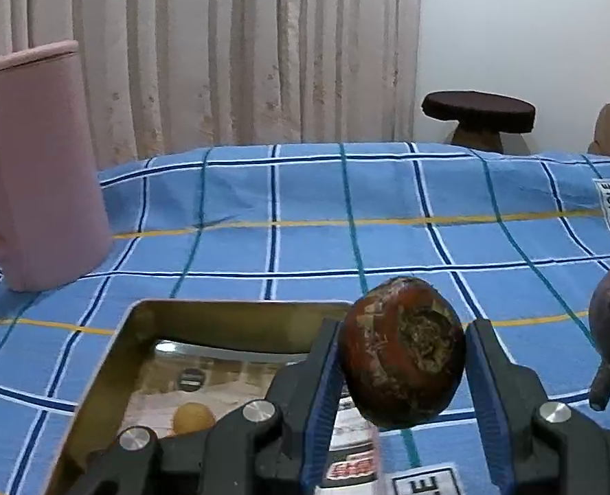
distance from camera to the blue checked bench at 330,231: 41.4 centimetres
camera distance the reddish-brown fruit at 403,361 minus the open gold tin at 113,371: -12.5 centimetres
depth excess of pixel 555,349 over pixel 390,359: 15.0 centimetres
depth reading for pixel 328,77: 177.3 centimetres
